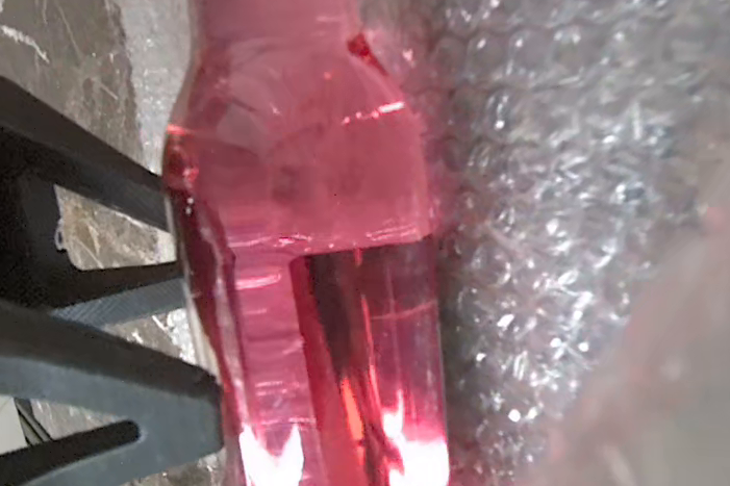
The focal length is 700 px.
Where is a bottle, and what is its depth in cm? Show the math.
Position in the image: (298, 179)
Edges: (175, 229), (432, 183)
Apparent span = √((432 − 175)² + (229 − 183)²) = 261 px
True span ≈ 5.0 cm
Distance from the camera = focal length × true span ÷ apparent span = 700 × 5.0 ÷ 261 = 13.4 cm
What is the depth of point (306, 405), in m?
0.137
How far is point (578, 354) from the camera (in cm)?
13.8
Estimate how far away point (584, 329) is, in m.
0.135
